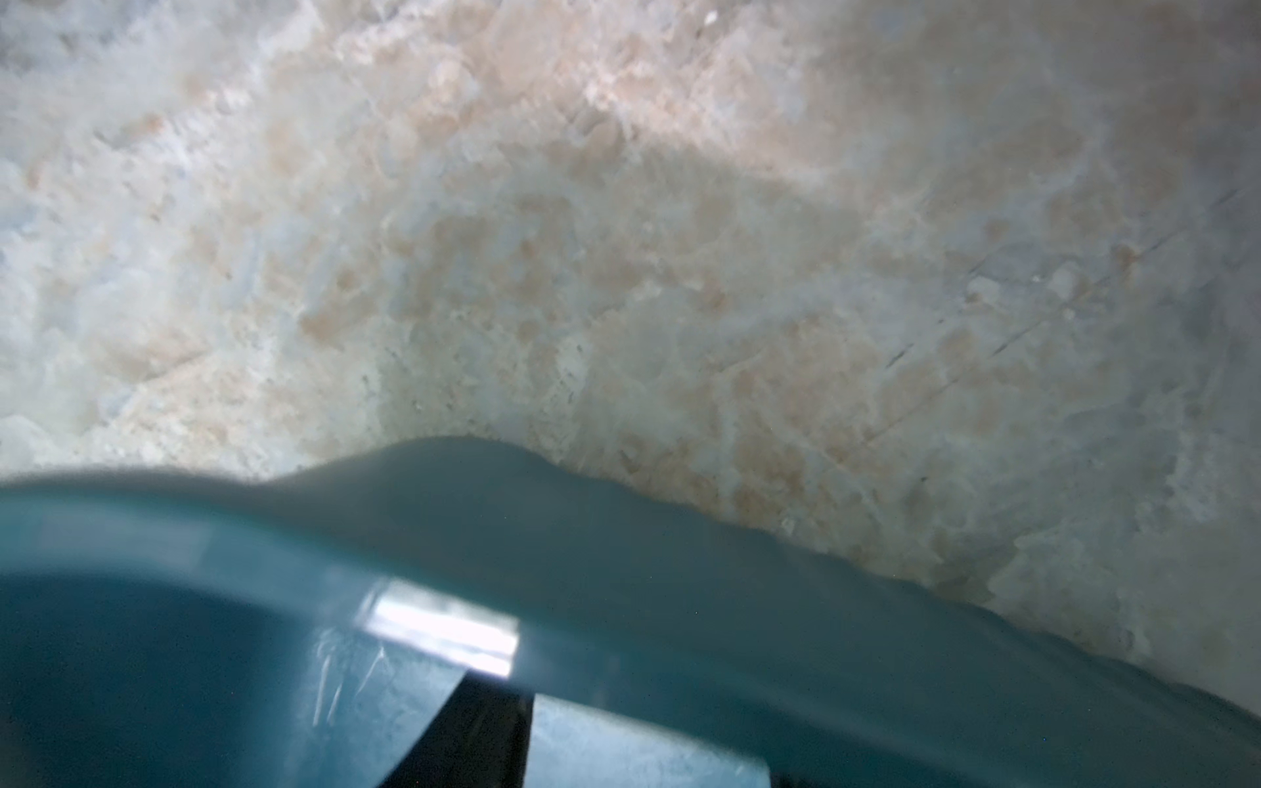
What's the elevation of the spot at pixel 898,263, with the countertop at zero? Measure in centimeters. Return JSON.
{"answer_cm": 0.0}

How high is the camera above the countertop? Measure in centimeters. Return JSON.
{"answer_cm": 8.9}

